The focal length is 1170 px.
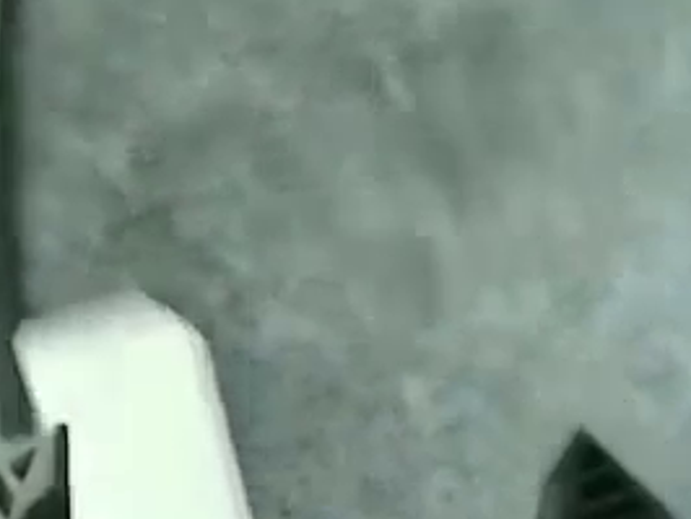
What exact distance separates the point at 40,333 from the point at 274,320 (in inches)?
1.35

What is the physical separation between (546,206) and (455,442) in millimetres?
38

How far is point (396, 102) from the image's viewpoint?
0.569ft

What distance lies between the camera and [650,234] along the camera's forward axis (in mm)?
184

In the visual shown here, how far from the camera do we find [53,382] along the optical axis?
0.15 meters

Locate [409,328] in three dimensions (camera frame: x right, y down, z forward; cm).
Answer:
(0.9, 1.0, 17.8)

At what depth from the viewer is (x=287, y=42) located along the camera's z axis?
0.17 meters

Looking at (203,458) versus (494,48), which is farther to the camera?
(494,48)

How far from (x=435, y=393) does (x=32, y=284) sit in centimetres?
6.3

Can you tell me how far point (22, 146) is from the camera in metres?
0.16

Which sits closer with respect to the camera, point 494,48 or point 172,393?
point 172,393

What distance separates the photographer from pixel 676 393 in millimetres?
188

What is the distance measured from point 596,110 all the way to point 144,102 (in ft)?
0.22

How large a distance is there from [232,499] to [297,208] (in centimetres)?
4.4

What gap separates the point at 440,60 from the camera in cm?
17.4

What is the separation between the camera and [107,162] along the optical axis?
0.542 feet

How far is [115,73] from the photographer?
0.538ft

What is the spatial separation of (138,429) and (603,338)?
75 millimetres

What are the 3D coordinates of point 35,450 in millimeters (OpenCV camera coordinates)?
(-31, 19, 116)

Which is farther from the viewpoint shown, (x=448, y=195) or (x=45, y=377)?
(x=448, y=195)

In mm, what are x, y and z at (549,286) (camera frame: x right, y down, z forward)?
(30, 4, 182)
